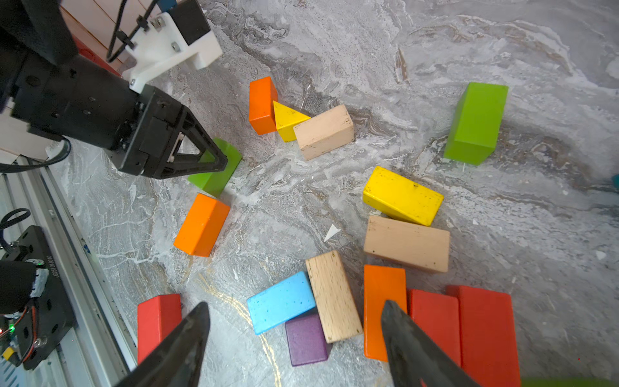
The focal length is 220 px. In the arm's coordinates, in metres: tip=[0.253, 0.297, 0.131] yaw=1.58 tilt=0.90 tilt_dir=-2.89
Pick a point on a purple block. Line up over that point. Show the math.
Purple block: pixel (308, 347)
Where the gripper would land: (329, 303)
Offset right in the image ≈ -0.019 m
Offset up in the image ≈ -0.029 m
Image right, in the arm's axes = (cos(yaw), sin(yaw)) = (cos(1.58), sin(1.58)) = (-0.009, 1.000)
Image up, in the arm's axes = (-sin(yaw), cos(yaw)) = (-1.000, -0.009)
Move = offset right × image right + offset up × image up = -0.019 × (-0.009, 1.000) + (-0.029) × (-1.000, -0.009) = (0.029, -0.019) m
New position = tip + move = (0.253, 0.297) + (0.029, -0.019) = (0.282, 0.278) m
Length of the move = √(0.029² + (-0.019)²) = 0.035 m
Lined up before moving (within 0.02 m)? 0.035 ≥ 0.02, so no
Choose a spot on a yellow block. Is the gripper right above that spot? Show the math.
Yellow block: pixel (409, 202)
Where the gripper would land: (329, 303)
Offset right in the image ≈ 0.071 m
Offset up in the image ≈ 0.073 m
Image right, in the arm's axes = (cos(yaw), sin(yaw)) = (cos(1.58), sin(1.58)) = (-0.009, 1.000)
Image up, in the arm's axes = (-sin(yaw), cos(yaw)) = (-1.000, -0.009)
Move = offset right × image right + offset up × image up = 0.071 × (-0.009, 1.000) + 0.073 × (-1.000, -0.009) = (-0.074, 0.070) m
New position = tip + move = (0.253, 0.297) + (-0.074, 0.070) = (0.179, 0.367) m
Length of the move = √((-0.074)² + 0.070²) = 0.102 m
Lined up (within 0.02 m)? 0.102 ≥ 0.02, so no
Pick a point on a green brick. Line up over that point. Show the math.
Green brick: pixel (474, 134)
Where the gripper would land: (329, 303)
Offset right in the image ≈ 0.129 m
Offset up in the image ≈ 0.123 m
Image right, in the arm's axes = (cos(yaw), sin(yaw)) = (cos(1.58), sin(1.58)) = (-0.009, 1.000)
Image up, in the arm's axes = (-sin(yaw), cos(yaw)) = (-1.000, -0.009)
Move = offset right × image right + offset up × image up = 0.129 × (-0.009, 1.000) + 0.123 × (-1.000, -0.009) = (-0.124, 0.128) m
New position = tip + move = (0.253, 0.297) + (-0.124, 0.128) = (0.129, 0.425) m
Length of the move = √((-0.124)² + 0.128²) = 0.178 m
Lined up before moving (within 0.02 m)? 0.178 ≥ 0.02, so no
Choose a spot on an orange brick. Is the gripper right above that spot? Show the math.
Orange brick: pixel (205, 219)
Where the gripper would land: (329, 303)
Offset right in the image ≈ -0.131 m
Offset up in the image ≈ 0.073 m
Image right, in the arm's axes = (cos(yaw), sin(yaw)) = (cos(1.58), sin(1.58)) = (-0.009, 1.000)
Image up, in the arm's axes = (-sin(yaw), cos(yaw)) = (-1.000, -0.009)
Move = offset right × image right + offset up × image up = -0.131 × (-0.009, 1.000) + 0.073 × (-1.000, -0.009) = (-0.072, -0.132) m
New position = tip + move = (0.253, 0.297) + (-0.072, -0.132) = (0.181, 0.165) m
Length of the move = √((-0.072)² + (-0.132)²) = 0.150 m
Lined up (within 0.02 m)? 0.150 ≥ 0.02, so no
